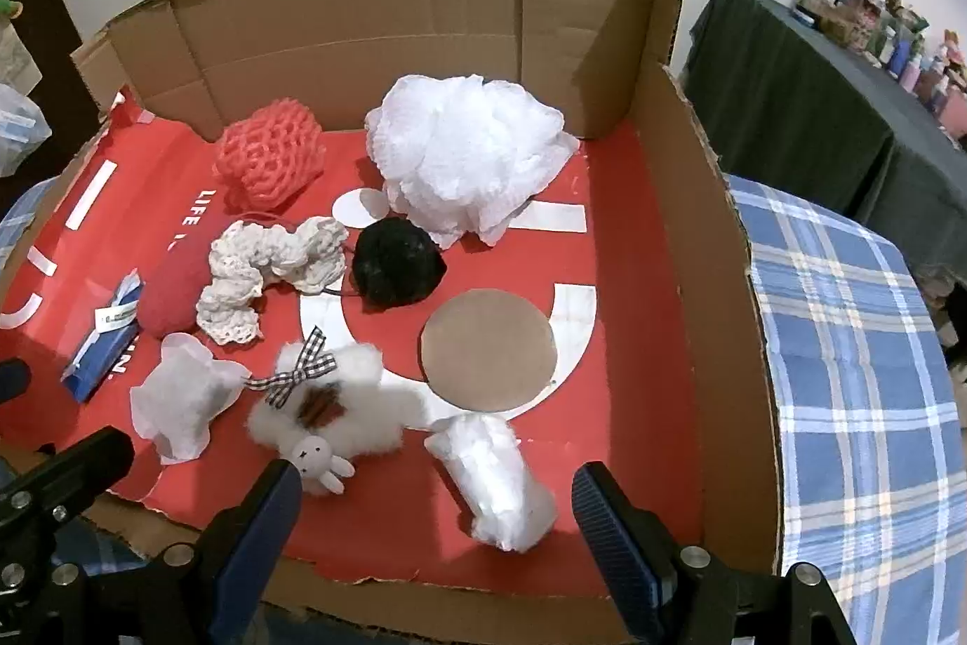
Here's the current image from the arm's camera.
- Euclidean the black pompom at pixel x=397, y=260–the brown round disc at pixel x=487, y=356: 53 millimetres
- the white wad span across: 25 millimetres
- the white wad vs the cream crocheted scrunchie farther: the cream crocheted scrunchie
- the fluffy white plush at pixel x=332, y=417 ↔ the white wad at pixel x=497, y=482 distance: 66 millimetres
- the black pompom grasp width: 39 millimetres
